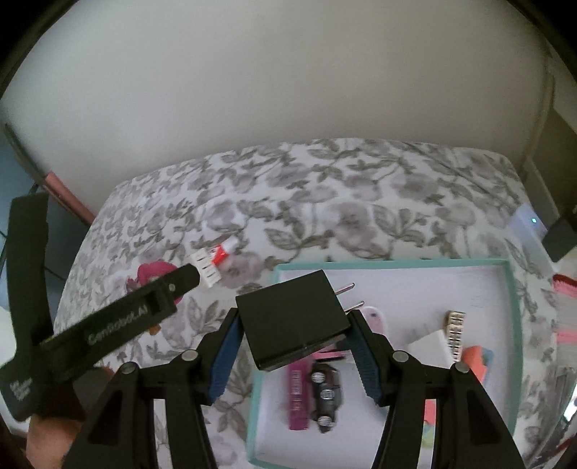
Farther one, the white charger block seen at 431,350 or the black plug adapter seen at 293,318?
The white charger block.

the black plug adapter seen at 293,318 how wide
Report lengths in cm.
Approx. 5.0 cm.

